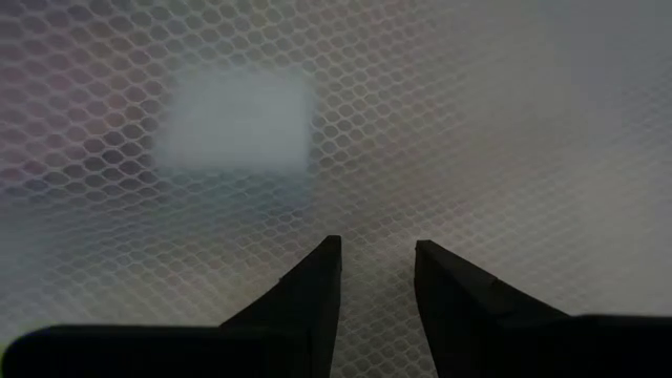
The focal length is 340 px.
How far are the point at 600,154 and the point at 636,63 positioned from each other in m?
0.058

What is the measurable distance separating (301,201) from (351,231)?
2.2 centimetres

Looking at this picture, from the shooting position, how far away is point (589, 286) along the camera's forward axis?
0.107 metres

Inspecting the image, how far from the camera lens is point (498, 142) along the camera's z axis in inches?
5.01

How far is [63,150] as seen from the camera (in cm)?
11.3

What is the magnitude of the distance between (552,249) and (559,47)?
9.3 cm

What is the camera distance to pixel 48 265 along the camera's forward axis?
0.107 meters

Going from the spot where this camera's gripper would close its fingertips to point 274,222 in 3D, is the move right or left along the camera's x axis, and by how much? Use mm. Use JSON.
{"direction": "left", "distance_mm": 32}

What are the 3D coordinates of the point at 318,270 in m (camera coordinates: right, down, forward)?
(-0.005, 0.018, 0.079)

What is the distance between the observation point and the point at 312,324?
0.058 metres

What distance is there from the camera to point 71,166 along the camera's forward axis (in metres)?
0.115

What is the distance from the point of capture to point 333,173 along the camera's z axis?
11.7cm

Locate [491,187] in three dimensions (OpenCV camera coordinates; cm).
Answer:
(5.3, -0.2, 11.8)

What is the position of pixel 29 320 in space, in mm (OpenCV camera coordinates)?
(-93, 39, 101)

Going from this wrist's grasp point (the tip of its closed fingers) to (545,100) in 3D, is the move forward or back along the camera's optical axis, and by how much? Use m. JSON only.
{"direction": "forward", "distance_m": 0.027}

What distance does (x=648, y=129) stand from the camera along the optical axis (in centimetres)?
13.4

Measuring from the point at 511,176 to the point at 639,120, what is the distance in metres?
0.066

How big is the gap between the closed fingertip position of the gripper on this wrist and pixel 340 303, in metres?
0.019

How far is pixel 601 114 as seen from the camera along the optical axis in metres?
0.136

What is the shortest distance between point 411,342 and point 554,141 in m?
0.093

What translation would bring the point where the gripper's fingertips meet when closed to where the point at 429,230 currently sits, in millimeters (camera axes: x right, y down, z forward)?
(19, -7, 0)
